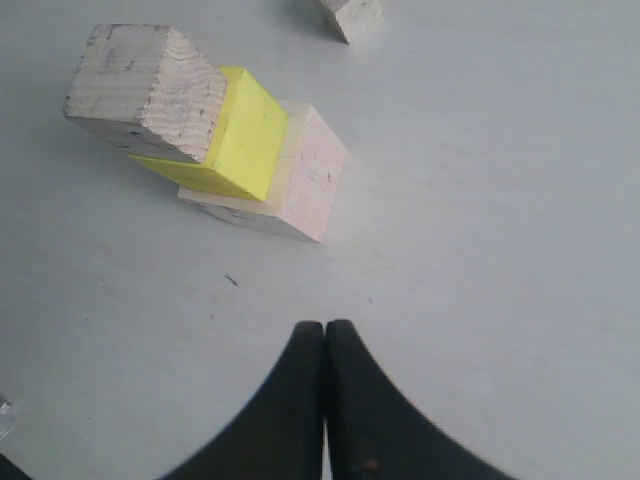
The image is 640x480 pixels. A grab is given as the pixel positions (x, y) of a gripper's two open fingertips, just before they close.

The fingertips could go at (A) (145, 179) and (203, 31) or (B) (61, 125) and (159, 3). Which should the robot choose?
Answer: A

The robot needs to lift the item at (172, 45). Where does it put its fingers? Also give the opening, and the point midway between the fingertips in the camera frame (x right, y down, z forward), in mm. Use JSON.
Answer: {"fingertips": [[107, 168], [208, 33]], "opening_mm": 87, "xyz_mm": [-83, -61, 257]}

